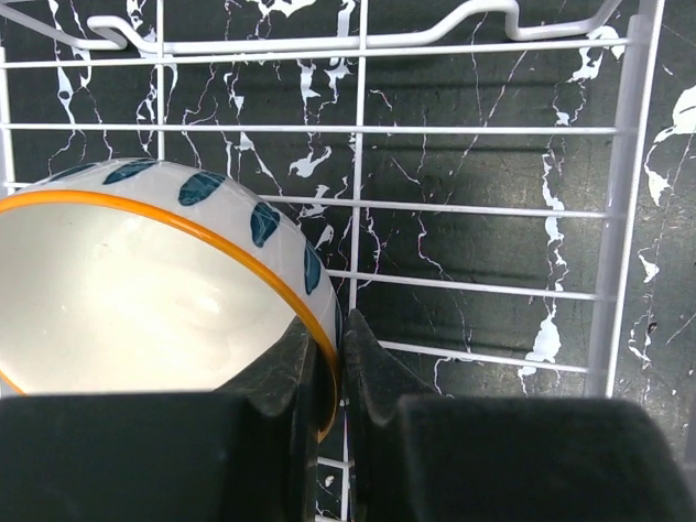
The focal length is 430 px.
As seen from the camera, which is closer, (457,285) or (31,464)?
(31,464)

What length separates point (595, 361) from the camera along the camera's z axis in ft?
0.610

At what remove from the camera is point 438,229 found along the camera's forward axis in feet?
0.643

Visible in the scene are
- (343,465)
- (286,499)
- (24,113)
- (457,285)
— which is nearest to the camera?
(286,499)

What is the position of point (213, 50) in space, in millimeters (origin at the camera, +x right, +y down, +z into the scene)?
(-67, -105, 213)

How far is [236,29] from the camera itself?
20.8 centimetres

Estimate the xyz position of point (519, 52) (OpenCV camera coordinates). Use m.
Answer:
(0.071, -0.087, 0.179)

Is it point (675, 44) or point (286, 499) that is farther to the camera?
point (675, 44)

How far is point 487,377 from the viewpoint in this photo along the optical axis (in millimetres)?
198

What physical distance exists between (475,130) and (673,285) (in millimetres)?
102

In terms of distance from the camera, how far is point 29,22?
213 mm

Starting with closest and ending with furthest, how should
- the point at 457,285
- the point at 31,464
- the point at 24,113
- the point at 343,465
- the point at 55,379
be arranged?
the point at 31,464 < the point at 55,379 < the point at 457,285 < the point at 343,465 < the point at 24,113

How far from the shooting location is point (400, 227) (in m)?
0.200

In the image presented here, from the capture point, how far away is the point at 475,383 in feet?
0.657

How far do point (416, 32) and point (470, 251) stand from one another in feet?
0.323

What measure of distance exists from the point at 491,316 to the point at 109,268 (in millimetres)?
159

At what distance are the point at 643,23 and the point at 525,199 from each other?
78 mm

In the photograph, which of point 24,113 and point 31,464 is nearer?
point 31,464

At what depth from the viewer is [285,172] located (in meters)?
0.211

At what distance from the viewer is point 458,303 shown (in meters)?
0.198

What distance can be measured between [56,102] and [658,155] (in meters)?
0.301

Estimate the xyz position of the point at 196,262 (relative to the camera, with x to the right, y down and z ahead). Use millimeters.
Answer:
(-57, 1, 161)
